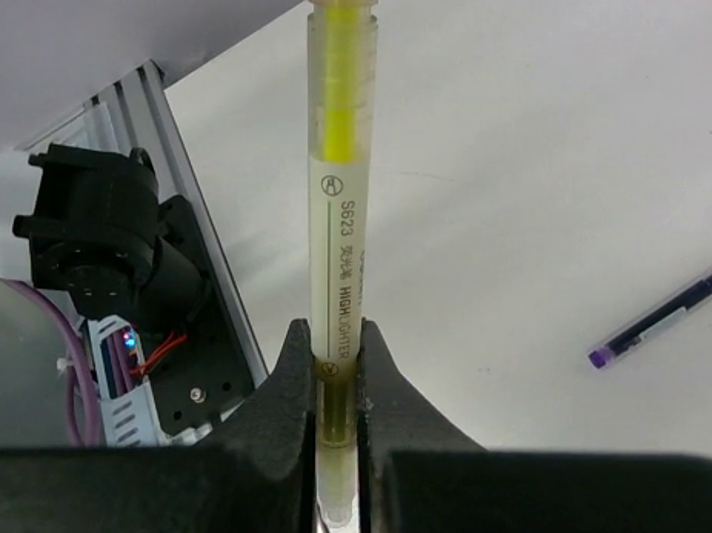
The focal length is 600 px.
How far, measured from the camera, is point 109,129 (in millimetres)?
601

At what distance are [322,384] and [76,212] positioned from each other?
27.3 centimetres

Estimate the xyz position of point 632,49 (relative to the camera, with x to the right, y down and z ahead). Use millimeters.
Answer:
(199, -156, 429)

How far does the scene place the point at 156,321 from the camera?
420 millimetres

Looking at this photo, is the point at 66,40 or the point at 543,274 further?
the point at 66,40

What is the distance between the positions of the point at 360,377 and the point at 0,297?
54.2 centimetres

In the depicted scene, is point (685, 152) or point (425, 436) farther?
point (685, 152)

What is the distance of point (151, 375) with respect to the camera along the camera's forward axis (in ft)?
1.420

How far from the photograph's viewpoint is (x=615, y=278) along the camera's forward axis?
35.9 centimetres

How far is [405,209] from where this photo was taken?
43.4 centimetres

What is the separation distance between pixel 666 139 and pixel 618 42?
9.5 cm

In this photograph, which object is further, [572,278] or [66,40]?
[66,40]

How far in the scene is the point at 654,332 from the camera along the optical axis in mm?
336

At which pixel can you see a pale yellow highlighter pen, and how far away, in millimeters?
[336,191], 94 millimeters

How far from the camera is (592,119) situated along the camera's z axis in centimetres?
41.4

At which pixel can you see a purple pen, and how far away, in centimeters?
[689, 306], 33.4 centimeters

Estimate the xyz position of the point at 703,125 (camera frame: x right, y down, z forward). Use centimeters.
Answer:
(22.3, -9.1, 38.4)

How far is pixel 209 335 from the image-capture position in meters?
0.431

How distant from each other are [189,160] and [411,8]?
241 mm
